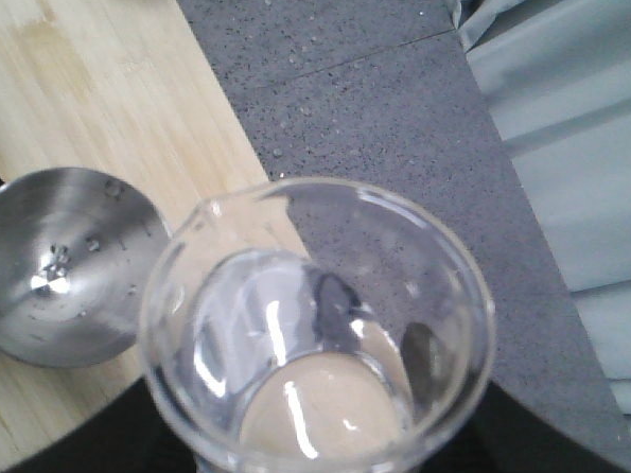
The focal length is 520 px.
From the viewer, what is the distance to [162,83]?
299 mm

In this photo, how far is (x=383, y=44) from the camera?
46.7cm

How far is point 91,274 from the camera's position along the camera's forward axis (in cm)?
17.5

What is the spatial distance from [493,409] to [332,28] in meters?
0.40

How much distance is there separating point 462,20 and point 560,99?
0.13 metres

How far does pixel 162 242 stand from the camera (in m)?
0.16

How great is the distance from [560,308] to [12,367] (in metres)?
0.52

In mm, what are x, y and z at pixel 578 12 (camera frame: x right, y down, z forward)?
(233, -199, 459)

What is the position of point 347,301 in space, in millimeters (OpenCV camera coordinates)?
(8, 16, 130)

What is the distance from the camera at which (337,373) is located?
0.11 meters

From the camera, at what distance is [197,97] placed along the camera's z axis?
31.1cm

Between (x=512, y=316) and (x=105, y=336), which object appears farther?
(x=512, y=316)

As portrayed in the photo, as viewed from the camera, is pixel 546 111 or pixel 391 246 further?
pixel 546 111

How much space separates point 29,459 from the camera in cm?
6.6

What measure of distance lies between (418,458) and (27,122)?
246 millimetres

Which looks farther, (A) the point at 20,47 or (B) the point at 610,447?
(B) the point at 610,447

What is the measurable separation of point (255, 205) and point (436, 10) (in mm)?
463

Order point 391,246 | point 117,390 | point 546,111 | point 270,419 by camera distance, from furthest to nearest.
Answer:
1. point 546,111
2. point 117,390
3. point 391,246
4. point 270,419

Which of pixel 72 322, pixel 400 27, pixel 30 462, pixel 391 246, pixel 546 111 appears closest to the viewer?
pixel 30 462

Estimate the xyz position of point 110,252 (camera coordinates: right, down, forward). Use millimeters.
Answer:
(-68, 5, 173)

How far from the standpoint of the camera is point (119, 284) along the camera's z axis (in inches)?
6.69

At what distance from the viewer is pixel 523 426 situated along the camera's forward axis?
0.08 m

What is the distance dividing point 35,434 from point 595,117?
0.54 metres
